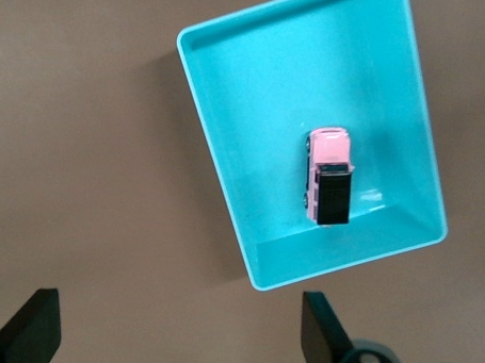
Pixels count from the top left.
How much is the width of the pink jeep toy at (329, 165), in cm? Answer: 5 cm
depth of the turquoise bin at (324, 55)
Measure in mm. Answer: 499 mm
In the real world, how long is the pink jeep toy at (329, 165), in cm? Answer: 12 cm
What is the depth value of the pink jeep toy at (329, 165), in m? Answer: 0.49 m
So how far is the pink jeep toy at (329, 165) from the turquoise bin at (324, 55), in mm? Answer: 133 mm
